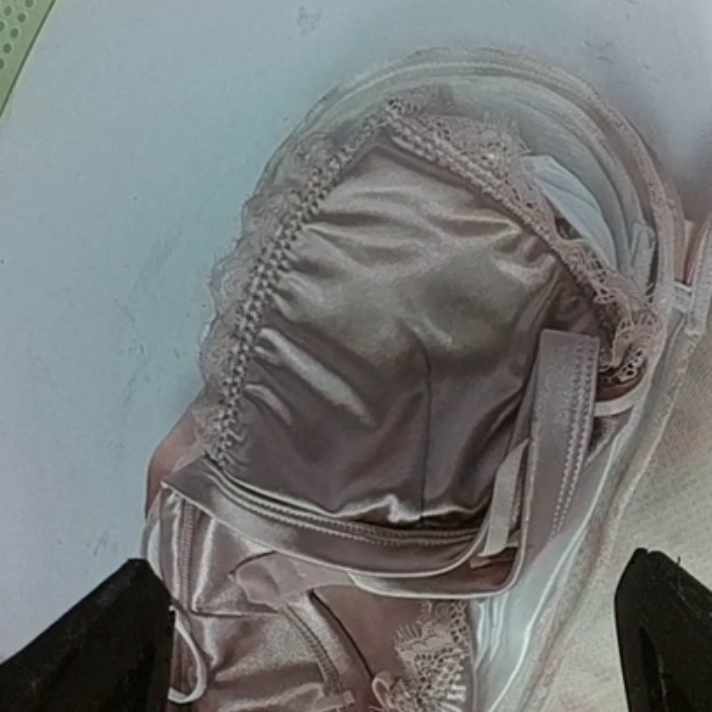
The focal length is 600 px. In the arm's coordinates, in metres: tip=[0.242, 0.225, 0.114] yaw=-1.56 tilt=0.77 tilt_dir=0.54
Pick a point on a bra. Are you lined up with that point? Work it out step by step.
Bra: pixel (389, 362)
Where the gripper would land if it went straight down: (510, 519)
Gap right in the picture ≈ -0.046 m
Gap up in the picture ≈ 0.048 m
Picture right, in the arm's axes = (cos(yaw), sin(yaw)) = (cos(-1.56), sin(-1.56)) = (0.011, -1.000)
Picture up, in the arm's axes = (-sin(yaw), cos(yaw)) = (1.000, 0.011)
Move = gap right × picture right + gap up × picture up = -0.046 × (0.011, -1.000) + 0.048 × (1.000, 0.011) = (0.047, 0.047) m
New position = tip + move = (0.242, 0.225) + (0.047, 0.047) = (0.289, 0.272) m
Length of the move = √(0.047² + 0.047²) = 0.066 m
Lined up (within 0.02 m)? 0.066 ≥ 0.02, so no
